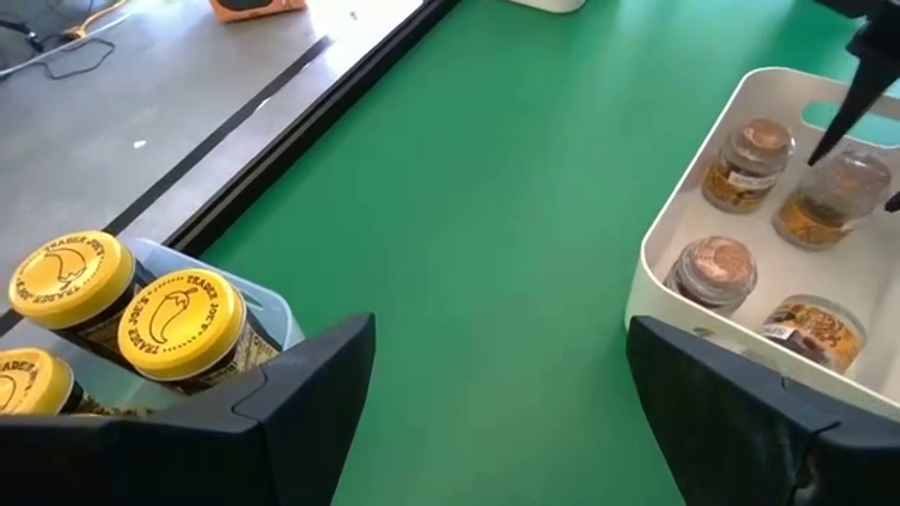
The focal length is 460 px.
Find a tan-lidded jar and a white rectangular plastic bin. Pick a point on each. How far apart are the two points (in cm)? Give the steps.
Tan-lidded jar: at (748, 166), depth ≈ 29.3 cm
White rectangular plastic bin: at (848, 273), depth ≈ 28.9 cm
Offset across the image ≈ 9.3 cm
Depth offset = 29.3 - 28.9 = 0.4 cm
Total distance = √(offset across the image² + depth offset²) = √(9.3² + 0.4²) = 9.3 cm
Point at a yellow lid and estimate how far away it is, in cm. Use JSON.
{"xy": [71, 280], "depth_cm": 20.6}
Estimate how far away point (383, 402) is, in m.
0.28
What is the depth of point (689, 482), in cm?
8.2
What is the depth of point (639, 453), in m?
0.25
